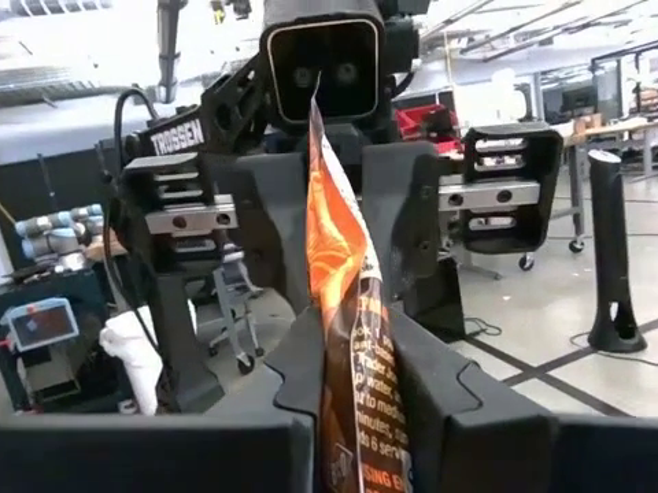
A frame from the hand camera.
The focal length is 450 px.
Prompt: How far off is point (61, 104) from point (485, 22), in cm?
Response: approximately 476.4 centimetres

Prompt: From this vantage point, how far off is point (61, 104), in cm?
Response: approximately 458.9 centimetres

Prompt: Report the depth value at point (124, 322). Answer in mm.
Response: approximately 2188 millimetres

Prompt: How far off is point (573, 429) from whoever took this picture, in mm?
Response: approximately 38 millimetres

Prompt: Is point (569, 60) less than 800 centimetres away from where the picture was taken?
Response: yep

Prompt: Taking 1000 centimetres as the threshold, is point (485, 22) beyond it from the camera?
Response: nope

